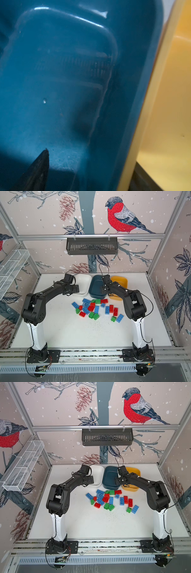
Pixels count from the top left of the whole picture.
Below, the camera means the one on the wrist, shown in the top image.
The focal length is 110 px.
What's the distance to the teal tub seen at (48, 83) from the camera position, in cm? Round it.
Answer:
14 centimeters.
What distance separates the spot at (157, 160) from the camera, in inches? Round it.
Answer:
6 inches.
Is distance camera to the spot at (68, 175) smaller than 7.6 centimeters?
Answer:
No.
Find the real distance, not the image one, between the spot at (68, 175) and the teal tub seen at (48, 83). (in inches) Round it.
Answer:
5 inches.
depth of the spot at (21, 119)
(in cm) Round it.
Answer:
13 centimeters.
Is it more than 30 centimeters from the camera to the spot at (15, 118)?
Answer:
No.
